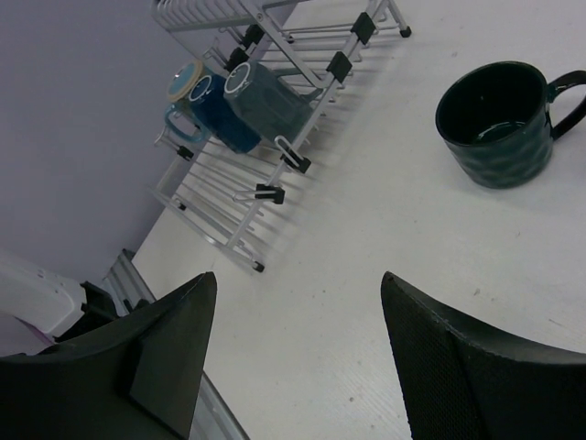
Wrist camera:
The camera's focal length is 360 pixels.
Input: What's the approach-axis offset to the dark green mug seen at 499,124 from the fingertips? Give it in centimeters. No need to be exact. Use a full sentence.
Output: The approach-axis offset between the TCP and the dark green mug seen at 499,124 is 24 centimeters.
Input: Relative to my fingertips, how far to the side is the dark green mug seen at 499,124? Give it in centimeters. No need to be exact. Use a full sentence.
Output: Measured left/right from the fingertips, the dark green mug seen at 499,124 sits 21 centimeters right.
